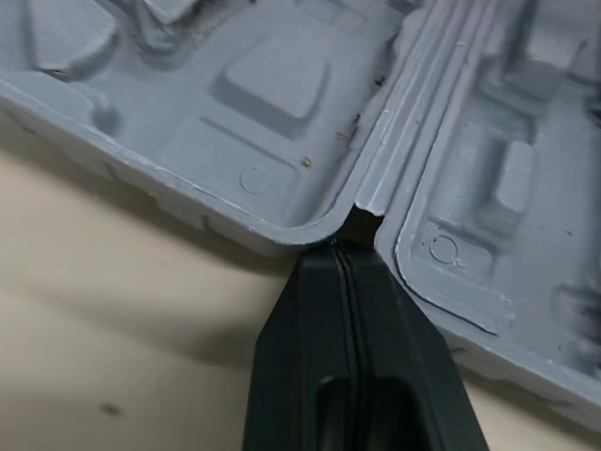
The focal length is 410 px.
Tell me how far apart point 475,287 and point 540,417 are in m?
0.032

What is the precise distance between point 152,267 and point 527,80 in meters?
0.122

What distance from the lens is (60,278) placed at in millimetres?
91

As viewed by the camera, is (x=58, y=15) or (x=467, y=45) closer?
(x=58, y=15)

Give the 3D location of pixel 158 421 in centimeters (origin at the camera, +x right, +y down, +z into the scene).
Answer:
(-2.9, 4.1, 8.5)

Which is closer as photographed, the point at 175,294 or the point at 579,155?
the point at 175,294

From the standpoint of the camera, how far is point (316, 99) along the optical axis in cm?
11.3

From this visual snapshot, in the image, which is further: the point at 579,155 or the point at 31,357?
the point at 579,155

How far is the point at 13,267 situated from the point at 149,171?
0.132 feet

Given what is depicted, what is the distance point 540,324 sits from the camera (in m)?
0.101

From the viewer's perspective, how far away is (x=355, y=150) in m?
0.095

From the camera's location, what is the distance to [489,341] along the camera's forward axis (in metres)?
0.082

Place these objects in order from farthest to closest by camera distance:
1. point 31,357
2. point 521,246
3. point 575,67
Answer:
point 575,67 > point 521,246 > point 31,357

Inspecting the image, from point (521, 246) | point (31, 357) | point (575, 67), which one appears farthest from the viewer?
point (575, 67)

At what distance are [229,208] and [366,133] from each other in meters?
0.037

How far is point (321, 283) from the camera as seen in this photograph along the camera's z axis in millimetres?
72

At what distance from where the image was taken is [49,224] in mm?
93

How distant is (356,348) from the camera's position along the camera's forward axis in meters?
0.062

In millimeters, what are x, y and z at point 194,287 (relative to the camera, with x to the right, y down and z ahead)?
(-24, 14, 94)

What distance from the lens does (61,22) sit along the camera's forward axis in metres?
0.097

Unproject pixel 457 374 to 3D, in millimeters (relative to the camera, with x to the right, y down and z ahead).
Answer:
(24, 22, 61)
